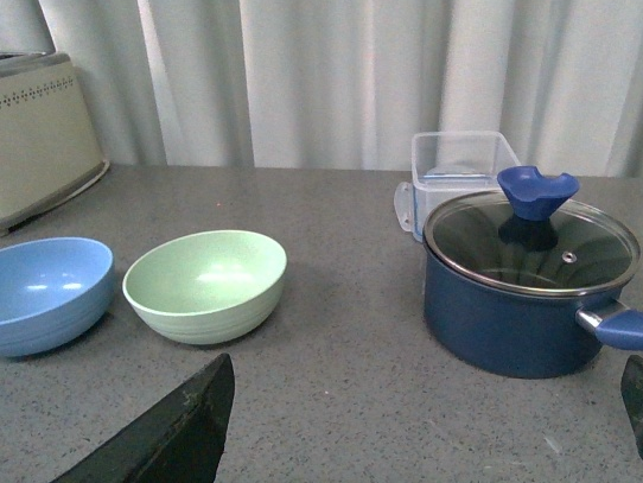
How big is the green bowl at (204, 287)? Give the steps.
Physical size ≈ 12.8 cm
Opposite edges: (122, 287), (281, 287)
Size in pixels = 281 - 122 = 159 px
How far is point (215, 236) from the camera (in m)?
0.459
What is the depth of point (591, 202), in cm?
66.7
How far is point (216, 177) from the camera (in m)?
0.751
